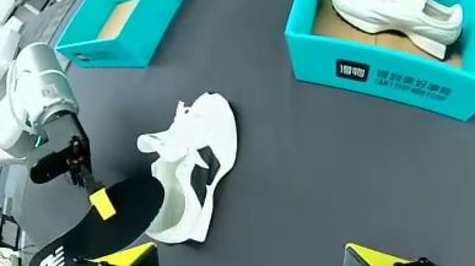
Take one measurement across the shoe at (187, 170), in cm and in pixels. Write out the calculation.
Real span ~ 23.6 cm
Edge pixels: (187, 107), (187, 239)
Apparent span = 239 - 107 = 132 px
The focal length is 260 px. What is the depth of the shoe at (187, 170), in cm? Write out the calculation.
Depth = focal length * real span / apparent span = 260 * 23.6 / 132 = 46.5 cm
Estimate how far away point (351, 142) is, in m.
0.439
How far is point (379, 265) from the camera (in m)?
0.080
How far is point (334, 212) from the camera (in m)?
0.419
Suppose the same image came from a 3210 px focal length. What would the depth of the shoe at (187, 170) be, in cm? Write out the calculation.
Depth = focal length * real span / apparent span = 3210 * 23.6 / 132 = 573.9 cm
